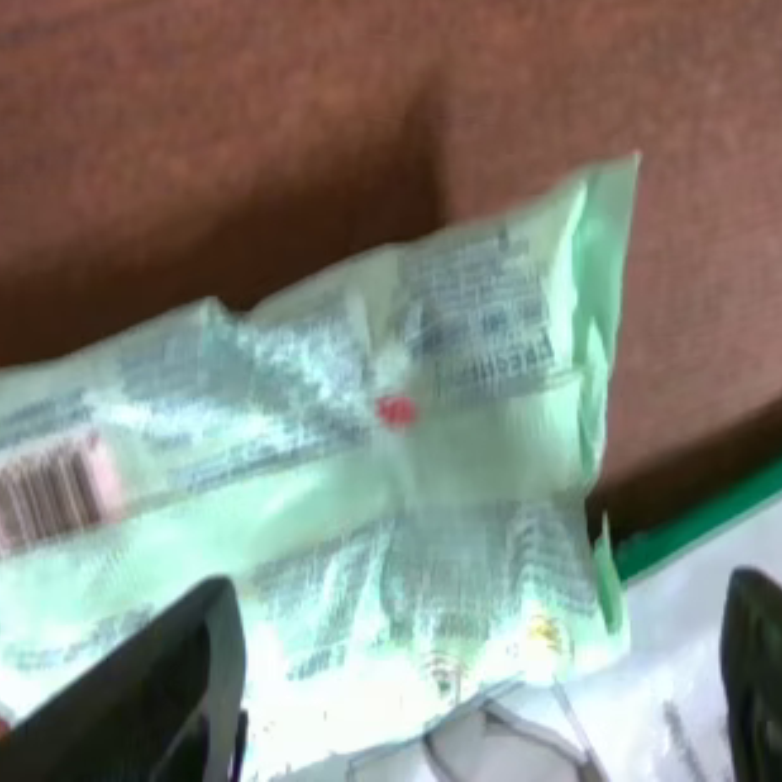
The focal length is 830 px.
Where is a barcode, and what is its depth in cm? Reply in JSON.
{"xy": [26, 499], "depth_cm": 11.8}
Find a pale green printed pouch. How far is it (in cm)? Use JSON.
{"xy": [325, 439], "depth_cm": 11.8}
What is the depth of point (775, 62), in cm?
14.8
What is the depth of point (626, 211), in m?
0.115
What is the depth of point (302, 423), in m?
0.118
